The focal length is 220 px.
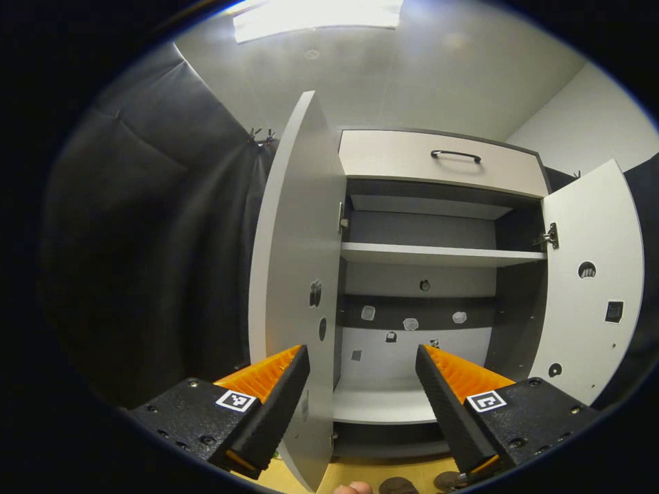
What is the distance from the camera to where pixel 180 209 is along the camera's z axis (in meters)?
0.53

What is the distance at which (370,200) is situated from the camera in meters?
0.58

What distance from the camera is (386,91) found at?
1.30m

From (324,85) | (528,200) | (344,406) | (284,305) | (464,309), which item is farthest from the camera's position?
(324,85)

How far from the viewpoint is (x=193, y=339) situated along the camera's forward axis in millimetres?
488

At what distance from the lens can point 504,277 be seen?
49.6 cm

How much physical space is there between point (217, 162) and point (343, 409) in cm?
94.4

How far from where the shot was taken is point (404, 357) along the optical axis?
59.4 centimetres

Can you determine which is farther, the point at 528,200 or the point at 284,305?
the point at 528,200

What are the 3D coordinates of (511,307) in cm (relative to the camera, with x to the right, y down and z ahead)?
(49.9, 19.7, 43.6)

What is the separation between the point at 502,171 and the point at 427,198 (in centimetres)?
21.0

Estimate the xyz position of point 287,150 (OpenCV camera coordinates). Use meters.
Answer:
(-0.037, -0.087, 0.159)

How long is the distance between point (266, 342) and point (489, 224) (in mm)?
741

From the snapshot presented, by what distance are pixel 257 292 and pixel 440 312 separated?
0.62 meters

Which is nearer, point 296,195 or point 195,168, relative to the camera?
point 296,195

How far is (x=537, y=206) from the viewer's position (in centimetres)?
33.0

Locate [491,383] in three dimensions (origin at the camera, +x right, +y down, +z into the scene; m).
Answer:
(0.073, 0.075, 0.063)

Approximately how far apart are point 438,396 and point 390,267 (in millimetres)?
566

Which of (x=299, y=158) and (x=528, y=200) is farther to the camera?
(x=528, y=200)

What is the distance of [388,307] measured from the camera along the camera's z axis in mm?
620

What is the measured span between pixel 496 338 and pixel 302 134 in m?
0.76

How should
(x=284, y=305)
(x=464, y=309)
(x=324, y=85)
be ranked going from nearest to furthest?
(x=284, y=305), (x=464, y=309), (x=324, y=85)

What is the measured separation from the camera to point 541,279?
1.034 ft
